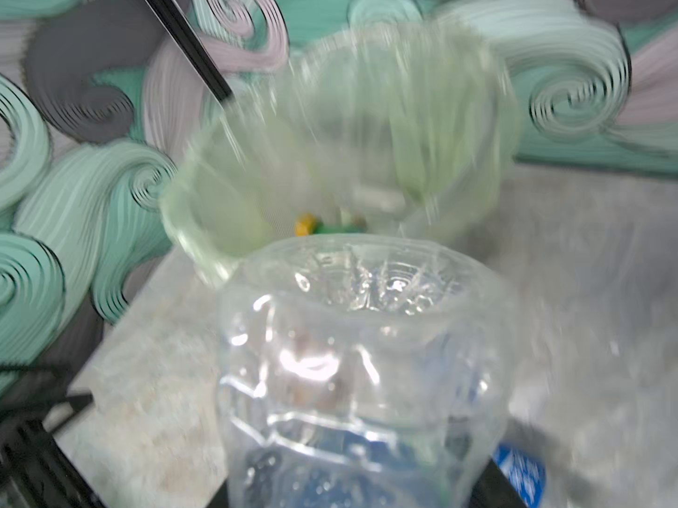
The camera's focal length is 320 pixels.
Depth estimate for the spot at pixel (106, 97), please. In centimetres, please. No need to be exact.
63 centimetres
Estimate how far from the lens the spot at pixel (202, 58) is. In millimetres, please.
726 millimetres
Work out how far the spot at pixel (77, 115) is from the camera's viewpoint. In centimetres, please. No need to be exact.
60 centimetres
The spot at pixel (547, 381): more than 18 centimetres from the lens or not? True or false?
true
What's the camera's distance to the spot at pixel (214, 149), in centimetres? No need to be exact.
32 centimetres
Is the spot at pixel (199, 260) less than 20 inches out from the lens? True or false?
true
